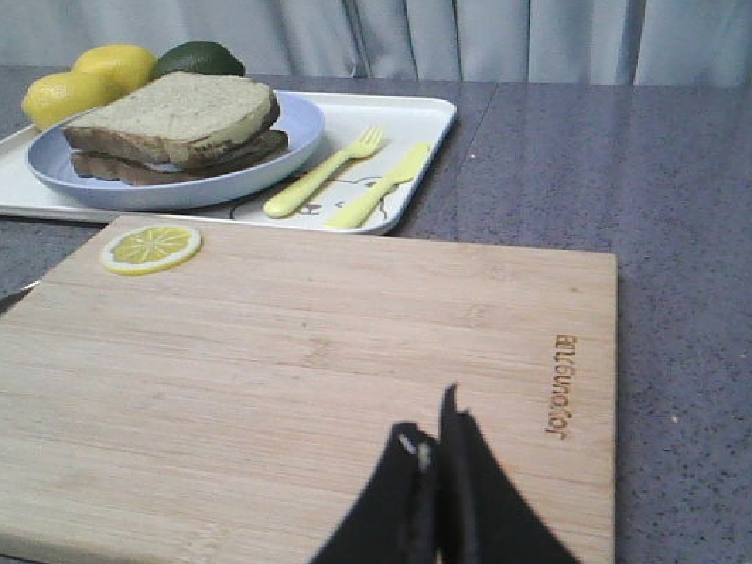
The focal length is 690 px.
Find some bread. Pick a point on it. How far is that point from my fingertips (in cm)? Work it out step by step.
Where the fingertips would meet: pixel (440, 472), depth ≈ 11.7 cm
Bread: pixel (183, 120), depth ≈ 49.3 cm
Ahead = object depth - fingertip depth = 49.3 - 11.7 = 37.6 cm
Right of the fingertips ≈ -17.1 cm
Down from the fingertips ≈ -14.5 cm
Total distance = √(ahead² + right² + down²) = √(37.6² + (-17.1)² + (-14.5)²) = 43.8 cm
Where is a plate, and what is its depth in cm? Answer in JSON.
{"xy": [303, 120], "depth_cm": 62.3}
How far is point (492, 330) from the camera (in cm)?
35.0
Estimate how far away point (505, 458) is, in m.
0.28
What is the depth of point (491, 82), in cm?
74.4
